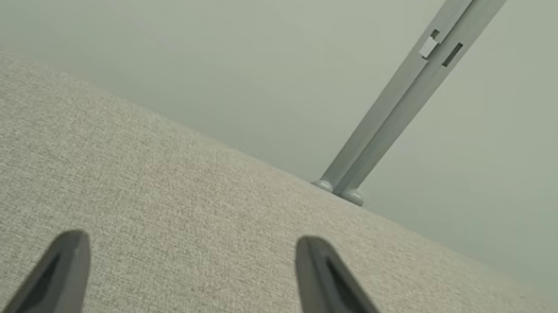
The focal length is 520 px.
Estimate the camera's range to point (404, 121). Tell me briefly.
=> The depth at point (404, 121) is 775 millimeters.
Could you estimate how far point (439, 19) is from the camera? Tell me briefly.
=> Point (439, 19) appears at a camera distance of 722 millimeters.
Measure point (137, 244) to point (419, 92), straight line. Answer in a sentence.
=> A string stretched from point (137, 244) to point (419, 92) would measure 583 millimeters.
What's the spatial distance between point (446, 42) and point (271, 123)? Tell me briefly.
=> The 3D distance between point (446, 42) and point (271, 123) comes to 241 millimeters.
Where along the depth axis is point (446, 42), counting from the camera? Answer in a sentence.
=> Seen from the camera, point (446, 42) lies at a depth of 738 millimeters.
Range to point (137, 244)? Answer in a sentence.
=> From where the picture was taken, point (137, 244) is about 254 millimeters away.
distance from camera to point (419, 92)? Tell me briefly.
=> Point (419, 92) lies at roughly 763 millimeters from the camera.
